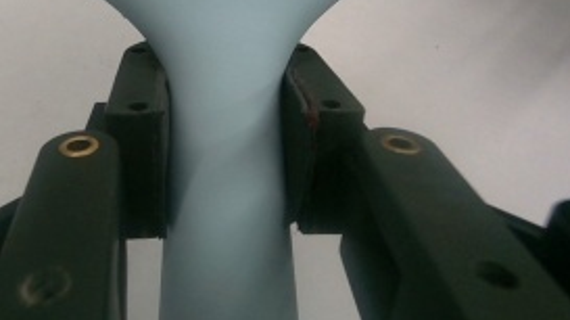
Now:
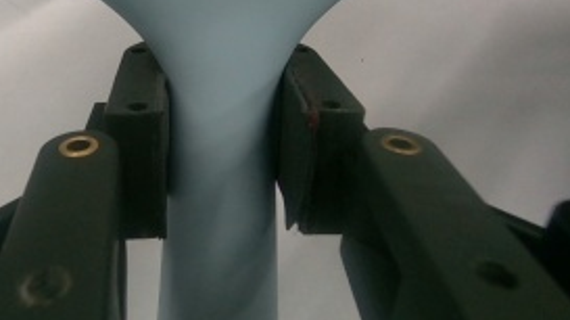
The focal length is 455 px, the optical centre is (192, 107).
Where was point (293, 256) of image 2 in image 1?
hidden
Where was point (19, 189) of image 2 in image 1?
hidden
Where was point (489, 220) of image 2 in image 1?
on the gripper
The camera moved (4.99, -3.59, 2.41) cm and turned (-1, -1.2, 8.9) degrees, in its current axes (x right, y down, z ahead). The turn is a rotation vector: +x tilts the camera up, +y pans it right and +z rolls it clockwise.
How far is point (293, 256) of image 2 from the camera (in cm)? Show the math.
In image 1: hidden, so can't triangulate
Depth: about 16.9 cm
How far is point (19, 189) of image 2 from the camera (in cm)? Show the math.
In image 1: hidden, so can't triangulate
Depth: about 18.3 cm
